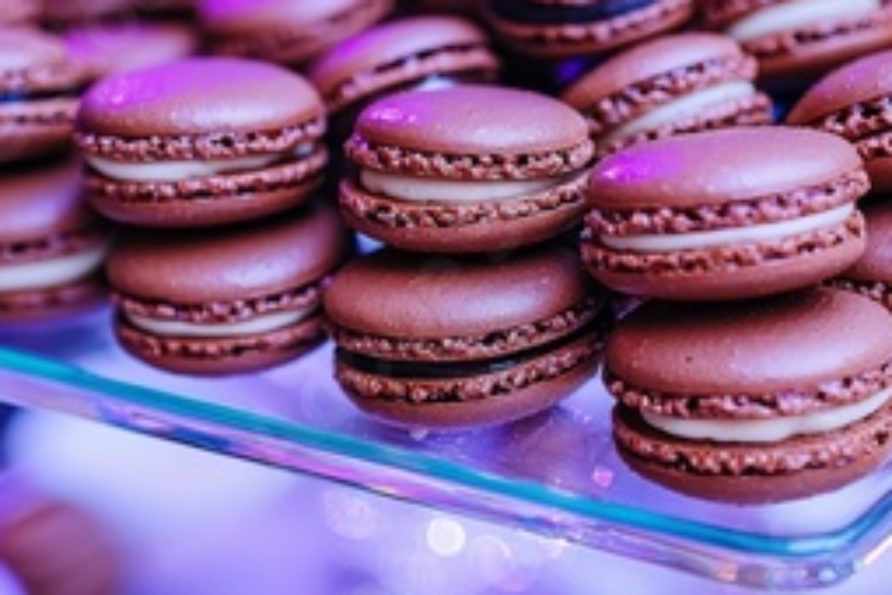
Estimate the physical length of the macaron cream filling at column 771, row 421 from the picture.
roughly 39mm
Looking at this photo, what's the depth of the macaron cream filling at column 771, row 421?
roughly 382mm
